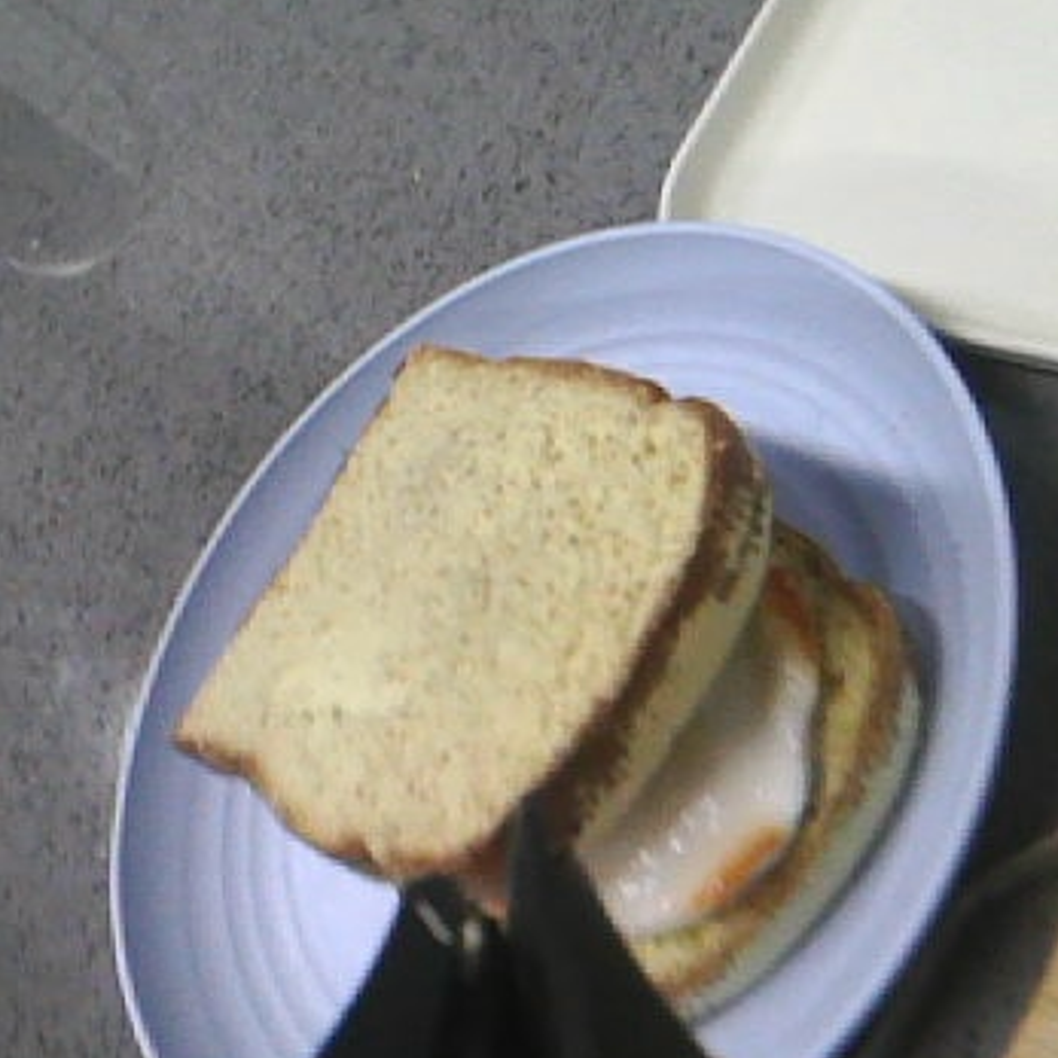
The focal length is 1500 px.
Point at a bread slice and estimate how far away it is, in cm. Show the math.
Position in the image: (519, 589)
Edge pixels: (346, 858), (644, 382)
Span in the image = √((644 - 346)² + (858 - 382)²) = 562 px
Actual span ≈ 10.2 cm
Depth = focal length × actual span / span in the image = 1500 × 10.2 / 562 = 27.2 cm
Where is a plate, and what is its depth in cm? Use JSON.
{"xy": [248, 940], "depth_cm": 35.2}
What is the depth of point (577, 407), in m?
0.284
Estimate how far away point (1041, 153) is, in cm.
31.5
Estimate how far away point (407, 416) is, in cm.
32.2
